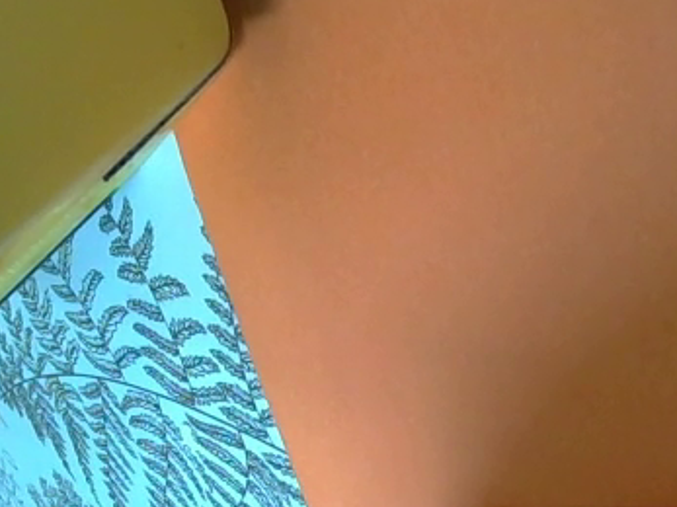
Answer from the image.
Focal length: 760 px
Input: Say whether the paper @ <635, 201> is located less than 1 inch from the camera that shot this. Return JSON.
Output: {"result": false}
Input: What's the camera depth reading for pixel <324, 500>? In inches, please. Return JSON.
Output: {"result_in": 4}
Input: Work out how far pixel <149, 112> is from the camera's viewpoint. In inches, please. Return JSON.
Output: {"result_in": 3}
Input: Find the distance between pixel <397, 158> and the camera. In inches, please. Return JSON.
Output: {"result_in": 3}
